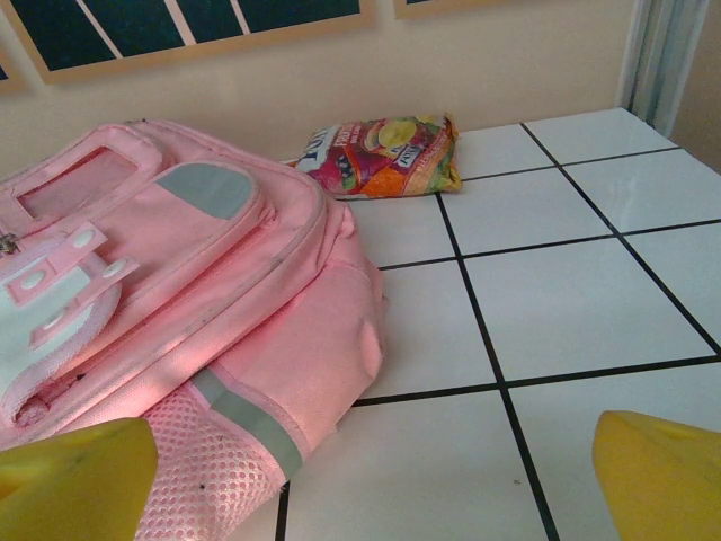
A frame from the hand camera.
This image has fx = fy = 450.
The distance from the camera to point [366, 379] comes out to 19.6 cm.
The 3D distance between point [366, 379] and point [328, 247] comes to 7.0 cm.
The image puts point [489, 120] at a depth of 46.5 cm.
Point [608, 69] is at a depth of 44.0 cm.
Measured point to point, point [489, 120] and point [86, 499] are 47.5 cm apart.
Depth-wise, of point [86, 499] and point [198, 409], the nearer is point [86, 499].
Looking at point [328, 247] and point [488, 482], the one further back is point [328, 247].
